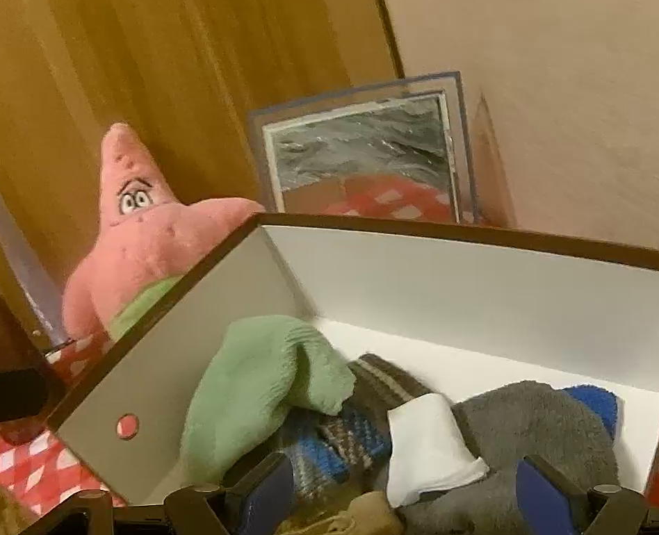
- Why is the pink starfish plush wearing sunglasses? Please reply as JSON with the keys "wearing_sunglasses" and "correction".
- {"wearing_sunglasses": false, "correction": "The pink plush isn't wearing sunglasses; its eyes are uncovered."}
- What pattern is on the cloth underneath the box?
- Red and white checks
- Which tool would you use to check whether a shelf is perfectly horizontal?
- A spirit level
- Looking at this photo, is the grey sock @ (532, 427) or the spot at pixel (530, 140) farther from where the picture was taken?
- The spot at pixel (530, 140)
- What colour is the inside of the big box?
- White
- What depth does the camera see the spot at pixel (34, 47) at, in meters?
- 0.476 meters
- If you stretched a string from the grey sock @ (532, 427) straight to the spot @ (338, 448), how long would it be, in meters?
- 0.120 meters
